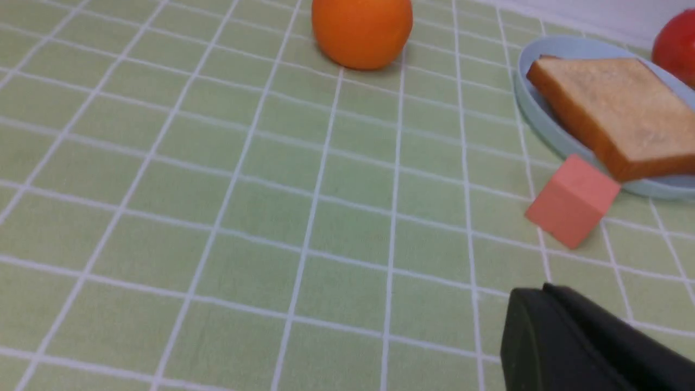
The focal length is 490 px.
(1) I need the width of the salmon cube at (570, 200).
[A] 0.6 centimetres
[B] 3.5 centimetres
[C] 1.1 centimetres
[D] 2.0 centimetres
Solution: B
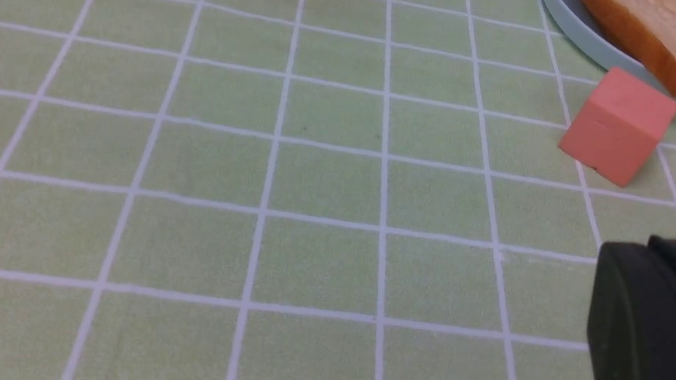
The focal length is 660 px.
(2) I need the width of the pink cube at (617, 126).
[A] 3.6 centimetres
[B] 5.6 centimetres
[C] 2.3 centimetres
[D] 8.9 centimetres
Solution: A
